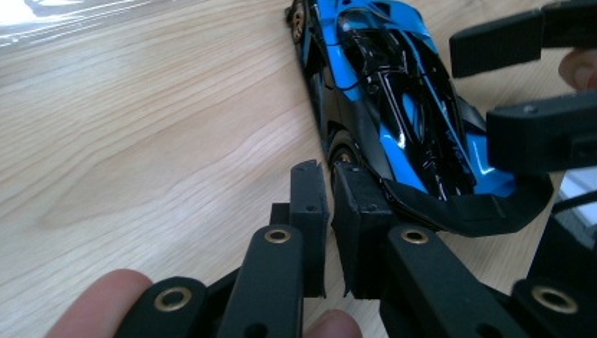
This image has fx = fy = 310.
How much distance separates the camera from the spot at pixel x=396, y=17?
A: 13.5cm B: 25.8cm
A
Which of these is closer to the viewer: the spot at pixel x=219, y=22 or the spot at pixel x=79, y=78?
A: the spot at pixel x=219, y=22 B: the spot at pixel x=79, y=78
B
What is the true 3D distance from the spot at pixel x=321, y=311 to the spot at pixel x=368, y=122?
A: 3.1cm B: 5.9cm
B
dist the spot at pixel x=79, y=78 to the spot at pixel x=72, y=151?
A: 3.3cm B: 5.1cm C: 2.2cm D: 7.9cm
A
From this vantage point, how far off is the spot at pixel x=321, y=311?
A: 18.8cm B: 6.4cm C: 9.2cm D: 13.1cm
C
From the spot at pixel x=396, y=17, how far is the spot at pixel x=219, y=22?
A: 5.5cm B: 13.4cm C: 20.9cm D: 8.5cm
D
